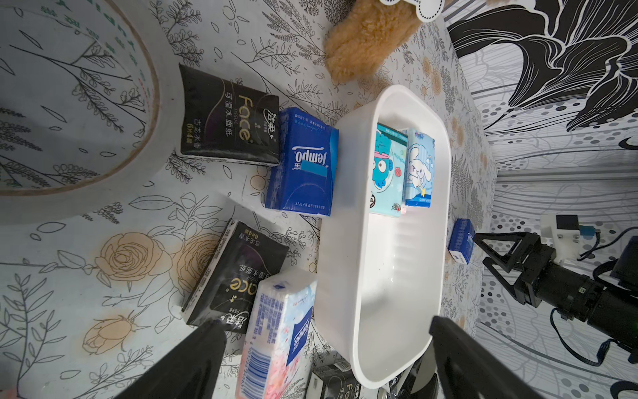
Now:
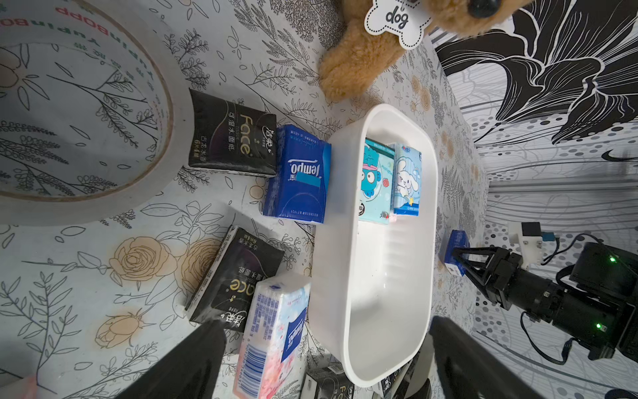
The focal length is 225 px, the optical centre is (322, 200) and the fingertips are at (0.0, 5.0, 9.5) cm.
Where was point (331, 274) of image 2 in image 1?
[339, 270]
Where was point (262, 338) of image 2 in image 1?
[266, 342]
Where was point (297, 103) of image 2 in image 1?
[301, 84]
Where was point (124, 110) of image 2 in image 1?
[106, 89]
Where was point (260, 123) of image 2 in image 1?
[260, 105]
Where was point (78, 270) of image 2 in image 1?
[59, 271]
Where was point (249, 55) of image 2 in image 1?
[248, 28]
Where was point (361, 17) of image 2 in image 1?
out of view
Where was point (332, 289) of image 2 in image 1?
[340, 285]
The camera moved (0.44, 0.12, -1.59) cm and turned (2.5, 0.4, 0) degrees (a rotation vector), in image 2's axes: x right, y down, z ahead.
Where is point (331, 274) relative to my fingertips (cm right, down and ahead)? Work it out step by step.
In image 1: (339, 270)
Lens distortion: small
Corrected for the turn = (339, 270) rotated by (-2.5, -0.4, 0) degrees = (338, 281)
Disparity in x = 338 − 331 = 7 px, too small to triangulate
Depth by eye ≈ 20.0 cm
Right of the camera ≈ 0.8 cm
Down from the camera ≈ 6.2 cm
Offset = (right, down, depth) − fingertips = (0.8, 6.2, 20.0) − (0.0, 5.0, 9.5) = (0.8, 1.2, 10.5) cm
Would closing now pinch that exact spot? no
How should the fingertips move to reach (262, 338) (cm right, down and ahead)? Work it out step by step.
In image 1: (266, 342)
Lens distortion: small
Corrected for the turn = (266, 342) rotated by (-2.5, -0.4, 0) degrees = (263, 356)
Disparity in y = 356 − 338 = 18 px
Pixels from centre = 356 − 200 = 156 px
Depth = (focal length × move down − pixels from centre × move ahead) / disparity = (225 × 0.12 − 156 × (-1.59)) / 18 = (27 − (-248.04)) / 18 = 275.04 / 18 = 15.3 cm
Right of the camera ≈ -4.1 cm
Down from the camera ≈ 8.8 cm
Offset = (right, down, depth) − fingertips = (-4.1, 8.8, 15.3) − (0.0, 5.0, 9.5) = (-4.1, 3.8, 5.8) cm
Would closing now pinch that exact spot? no
